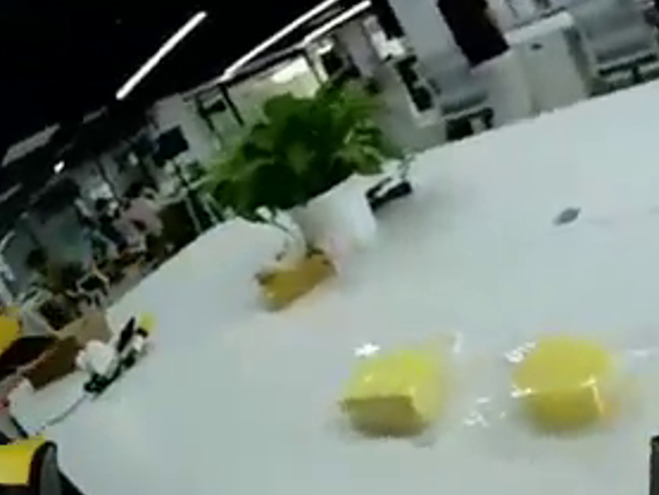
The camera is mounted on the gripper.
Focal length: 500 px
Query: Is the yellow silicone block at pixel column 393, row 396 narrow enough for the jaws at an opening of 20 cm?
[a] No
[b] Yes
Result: [b] Yes
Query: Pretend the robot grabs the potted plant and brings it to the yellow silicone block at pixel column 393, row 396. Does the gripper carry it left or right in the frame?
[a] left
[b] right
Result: [b] right
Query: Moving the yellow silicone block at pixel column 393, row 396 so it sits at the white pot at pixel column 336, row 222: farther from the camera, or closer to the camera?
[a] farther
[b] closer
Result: [a] farther
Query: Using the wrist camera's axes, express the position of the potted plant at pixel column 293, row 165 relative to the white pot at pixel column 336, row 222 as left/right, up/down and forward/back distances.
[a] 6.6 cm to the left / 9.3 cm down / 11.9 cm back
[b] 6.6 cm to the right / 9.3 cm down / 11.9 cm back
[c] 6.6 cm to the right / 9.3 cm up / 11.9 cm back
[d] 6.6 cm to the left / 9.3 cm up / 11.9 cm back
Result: [d] 6.6 cm to the left / 9.3 cm up / 11.9 cm back
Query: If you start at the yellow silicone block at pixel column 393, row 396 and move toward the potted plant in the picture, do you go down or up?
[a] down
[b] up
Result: [b] up
